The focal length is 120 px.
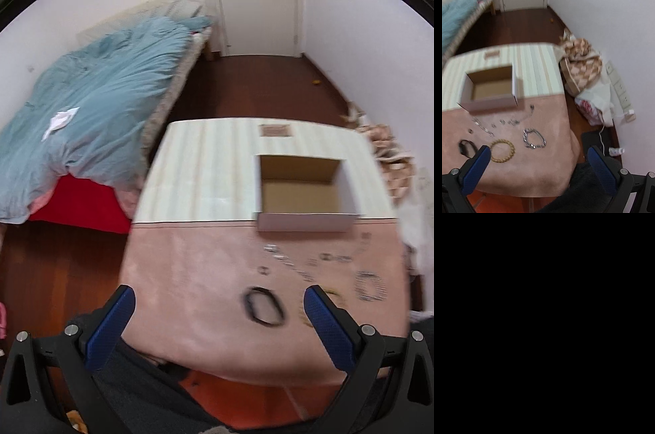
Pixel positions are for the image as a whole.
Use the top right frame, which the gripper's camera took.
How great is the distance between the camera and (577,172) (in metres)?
0.312

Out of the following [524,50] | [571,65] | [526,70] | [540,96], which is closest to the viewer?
[540,96]

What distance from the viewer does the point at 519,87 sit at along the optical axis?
390mm

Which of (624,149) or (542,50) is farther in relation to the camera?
(624,149)

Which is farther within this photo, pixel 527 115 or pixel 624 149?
pixel 624 149

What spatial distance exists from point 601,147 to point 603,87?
0.427 metres

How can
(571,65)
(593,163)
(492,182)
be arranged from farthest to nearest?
(571,65)
(492,182)
(593,163)

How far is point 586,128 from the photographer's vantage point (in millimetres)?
819

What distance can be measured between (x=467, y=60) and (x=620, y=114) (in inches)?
37.99

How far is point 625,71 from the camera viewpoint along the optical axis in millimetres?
588

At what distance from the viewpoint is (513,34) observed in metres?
1.232

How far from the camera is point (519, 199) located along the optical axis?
0.559 m

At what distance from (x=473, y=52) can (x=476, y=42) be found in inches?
41.75

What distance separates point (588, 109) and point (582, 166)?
0.433 meters

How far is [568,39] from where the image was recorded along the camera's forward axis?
2.937ft

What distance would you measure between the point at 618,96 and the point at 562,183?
67.4 cm

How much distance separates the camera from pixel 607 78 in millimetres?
763

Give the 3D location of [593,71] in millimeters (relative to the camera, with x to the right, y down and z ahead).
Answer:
(309, -240, 733)

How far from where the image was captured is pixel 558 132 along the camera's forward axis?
1.116ft

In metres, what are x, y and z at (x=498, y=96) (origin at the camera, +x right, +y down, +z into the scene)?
(-0.169, -0.037, 0.366)

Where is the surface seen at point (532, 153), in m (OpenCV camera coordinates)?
(-0.045, 0.133, 0.306)

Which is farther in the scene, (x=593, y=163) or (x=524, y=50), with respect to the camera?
(x=524, y=50)

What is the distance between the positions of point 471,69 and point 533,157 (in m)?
0.439
